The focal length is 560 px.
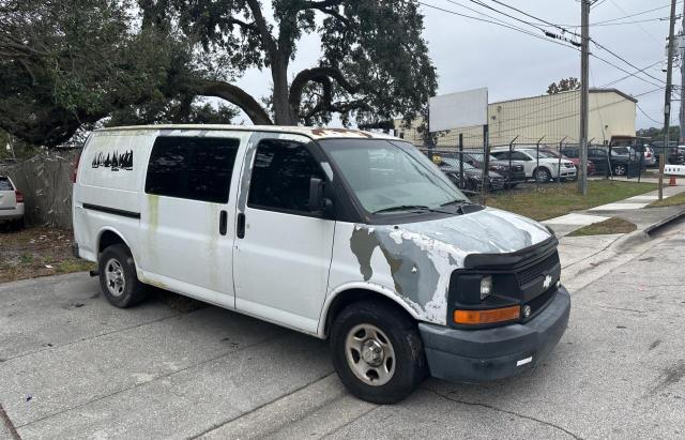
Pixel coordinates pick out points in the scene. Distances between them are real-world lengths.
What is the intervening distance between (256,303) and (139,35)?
9782mm

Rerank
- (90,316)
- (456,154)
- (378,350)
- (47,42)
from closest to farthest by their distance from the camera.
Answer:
(378,350), (90,316), (47,42), (456,154)

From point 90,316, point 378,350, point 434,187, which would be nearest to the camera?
point 378,350

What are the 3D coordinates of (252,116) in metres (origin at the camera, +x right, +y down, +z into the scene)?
(-3.74, -4.30, 23.28)

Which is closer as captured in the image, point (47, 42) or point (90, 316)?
point (90, 316)

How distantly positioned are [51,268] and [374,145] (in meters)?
5.89

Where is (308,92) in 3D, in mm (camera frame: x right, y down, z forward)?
(-1791, -6766, 29891)

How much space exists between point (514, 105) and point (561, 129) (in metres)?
4.78

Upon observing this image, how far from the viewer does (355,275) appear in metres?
3.89

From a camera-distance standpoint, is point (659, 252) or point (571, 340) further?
point (659, 252)

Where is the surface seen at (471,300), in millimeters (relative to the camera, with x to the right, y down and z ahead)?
(813, 506, 3549)

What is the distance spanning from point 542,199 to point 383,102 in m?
10.3

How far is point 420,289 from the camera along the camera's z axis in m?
3.63

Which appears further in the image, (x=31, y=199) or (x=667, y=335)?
(x=31, y=199)

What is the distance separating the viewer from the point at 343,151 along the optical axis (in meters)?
4.37

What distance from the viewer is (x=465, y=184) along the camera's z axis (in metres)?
16.7

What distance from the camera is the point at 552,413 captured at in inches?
147

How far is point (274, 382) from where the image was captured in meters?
4.31

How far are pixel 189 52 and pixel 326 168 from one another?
1534 centimetres

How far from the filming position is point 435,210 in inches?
169

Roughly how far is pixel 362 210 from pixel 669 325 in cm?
352

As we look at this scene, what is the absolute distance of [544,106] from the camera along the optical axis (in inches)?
1868

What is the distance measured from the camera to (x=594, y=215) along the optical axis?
13.7 meters
